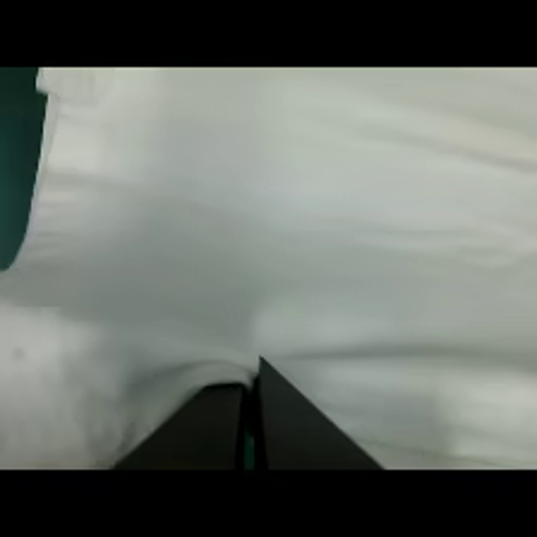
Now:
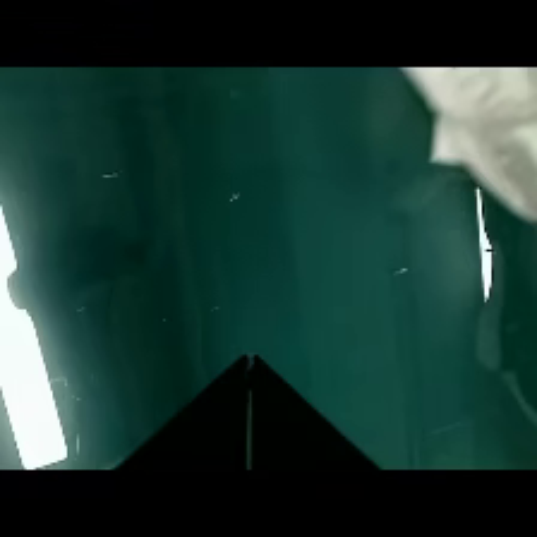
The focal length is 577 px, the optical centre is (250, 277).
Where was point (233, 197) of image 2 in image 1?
out of view
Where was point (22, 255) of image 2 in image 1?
out of view
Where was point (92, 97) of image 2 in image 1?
out of view
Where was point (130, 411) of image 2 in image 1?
out of view
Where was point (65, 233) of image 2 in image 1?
out of view
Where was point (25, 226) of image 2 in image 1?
out of view
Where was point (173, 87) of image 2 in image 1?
out of view
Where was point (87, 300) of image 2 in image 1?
out of view
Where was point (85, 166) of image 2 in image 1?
out of view
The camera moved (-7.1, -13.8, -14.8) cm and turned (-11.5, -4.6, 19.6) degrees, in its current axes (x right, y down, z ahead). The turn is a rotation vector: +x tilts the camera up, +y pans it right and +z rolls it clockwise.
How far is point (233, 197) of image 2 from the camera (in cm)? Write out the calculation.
Match in image 1: out of view, so can't triangulate
Estimated depth ≈ 37.4 cm
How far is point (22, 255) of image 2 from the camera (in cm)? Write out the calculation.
Match in image 1: out of view, so can't triangulate
Estimated depth ≈ 34.3 cm
